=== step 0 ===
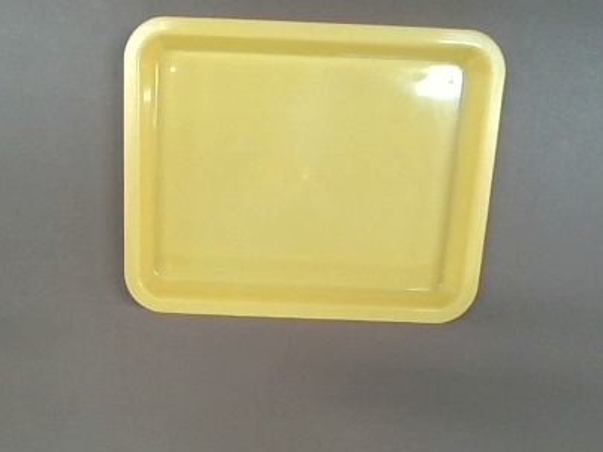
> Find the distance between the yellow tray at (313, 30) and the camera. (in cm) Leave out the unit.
51.3
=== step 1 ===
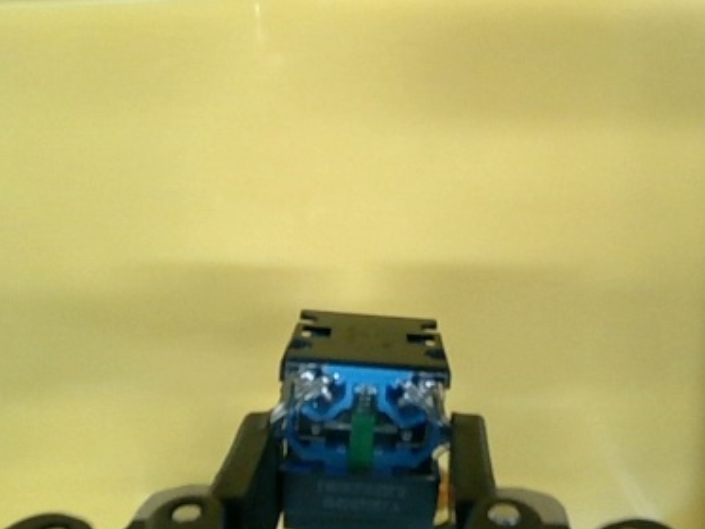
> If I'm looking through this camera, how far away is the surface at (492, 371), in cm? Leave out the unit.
23.6
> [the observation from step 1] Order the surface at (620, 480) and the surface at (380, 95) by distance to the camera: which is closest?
surface at (380, 95)
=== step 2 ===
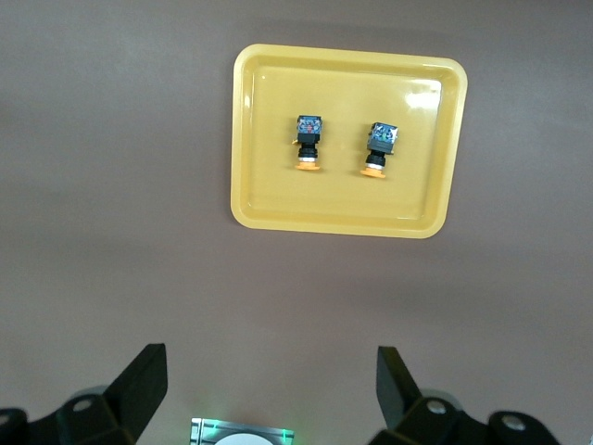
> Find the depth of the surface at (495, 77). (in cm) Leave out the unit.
53.0
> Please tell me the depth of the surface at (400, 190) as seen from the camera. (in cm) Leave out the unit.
57.1
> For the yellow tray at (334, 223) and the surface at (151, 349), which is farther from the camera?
yellow tray at (334, 223)
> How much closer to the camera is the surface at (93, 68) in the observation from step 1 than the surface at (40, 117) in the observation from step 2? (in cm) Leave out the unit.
34.4
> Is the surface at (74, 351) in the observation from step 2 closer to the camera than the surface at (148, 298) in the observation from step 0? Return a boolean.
false
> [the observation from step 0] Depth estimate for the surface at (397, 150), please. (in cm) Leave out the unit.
56.1
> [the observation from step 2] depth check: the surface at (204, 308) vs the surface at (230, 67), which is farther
surface at (204, 308)
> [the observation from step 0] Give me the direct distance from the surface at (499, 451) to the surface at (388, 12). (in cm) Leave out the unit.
45.3
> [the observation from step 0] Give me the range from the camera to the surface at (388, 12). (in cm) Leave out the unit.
54.3
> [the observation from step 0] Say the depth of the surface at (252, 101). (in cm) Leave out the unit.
54.2
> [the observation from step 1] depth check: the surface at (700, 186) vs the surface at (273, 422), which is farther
surface at (700, 186)
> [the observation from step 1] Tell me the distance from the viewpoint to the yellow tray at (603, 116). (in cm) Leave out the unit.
20.3
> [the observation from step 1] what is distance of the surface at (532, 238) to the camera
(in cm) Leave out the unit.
21.8
